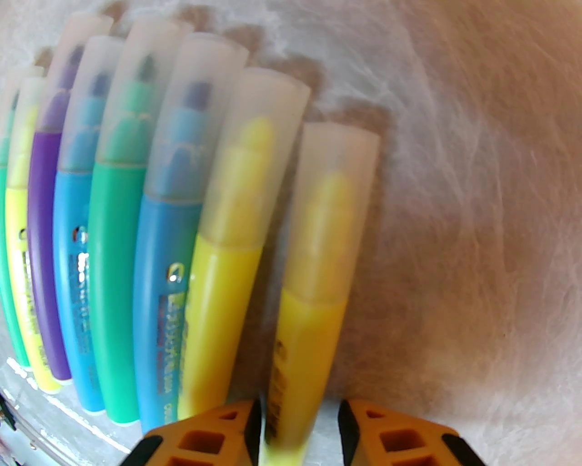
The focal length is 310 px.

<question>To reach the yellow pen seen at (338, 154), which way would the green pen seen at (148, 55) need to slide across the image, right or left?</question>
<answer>Right</answer>
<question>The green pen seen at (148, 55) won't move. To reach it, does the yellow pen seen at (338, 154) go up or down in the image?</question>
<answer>Up</answer>
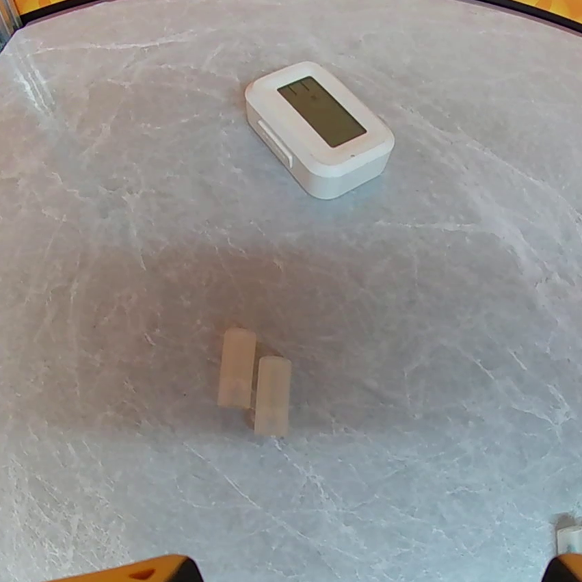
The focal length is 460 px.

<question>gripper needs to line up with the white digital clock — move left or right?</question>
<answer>Left</answer>
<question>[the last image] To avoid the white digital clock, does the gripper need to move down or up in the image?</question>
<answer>Down</answer>
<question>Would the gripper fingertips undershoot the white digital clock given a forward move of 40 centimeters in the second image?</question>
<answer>No</answer>
